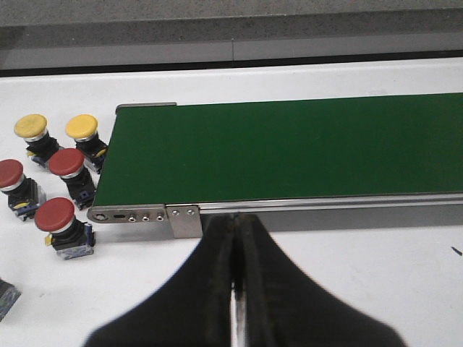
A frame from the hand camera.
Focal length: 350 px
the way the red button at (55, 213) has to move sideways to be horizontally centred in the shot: right.
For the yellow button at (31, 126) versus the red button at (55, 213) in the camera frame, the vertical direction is up.
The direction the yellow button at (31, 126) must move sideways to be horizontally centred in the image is right.
